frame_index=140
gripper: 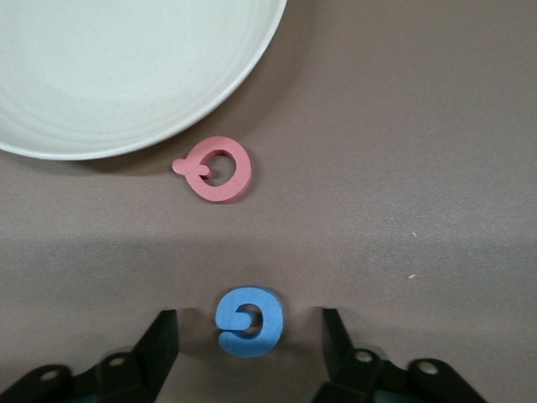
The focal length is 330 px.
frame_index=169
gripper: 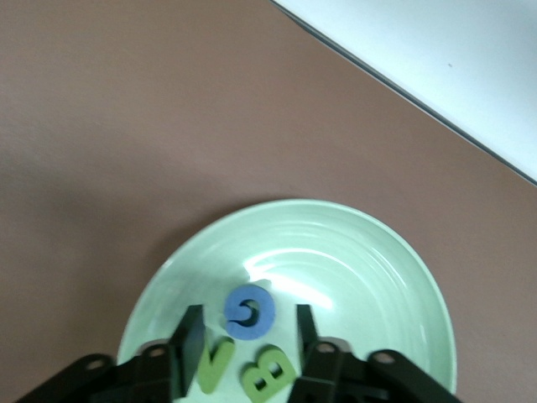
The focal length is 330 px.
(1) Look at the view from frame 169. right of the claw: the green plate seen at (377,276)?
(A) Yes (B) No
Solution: A
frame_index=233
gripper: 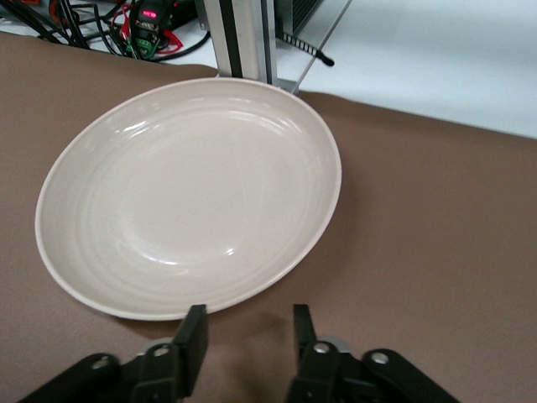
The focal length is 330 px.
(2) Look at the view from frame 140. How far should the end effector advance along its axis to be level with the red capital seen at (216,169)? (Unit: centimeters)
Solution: 1.3 cm
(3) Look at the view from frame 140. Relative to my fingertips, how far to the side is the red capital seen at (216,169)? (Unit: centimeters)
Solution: left by 1.7 cm
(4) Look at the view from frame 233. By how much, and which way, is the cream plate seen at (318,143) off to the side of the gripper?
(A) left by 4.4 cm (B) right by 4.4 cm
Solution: B
